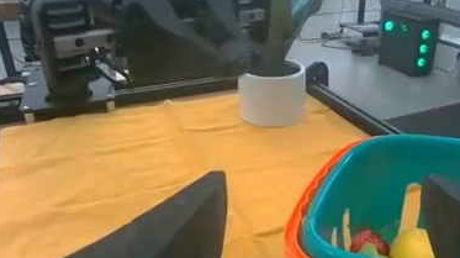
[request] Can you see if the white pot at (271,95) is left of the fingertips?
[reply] Yes.
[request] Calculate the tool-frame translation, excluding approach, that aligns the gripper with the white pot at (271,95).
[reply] Left by 3.6cm; down by 9.4cm.
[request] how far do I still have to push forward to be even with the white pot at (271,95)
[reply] Approximately 43.1cm.
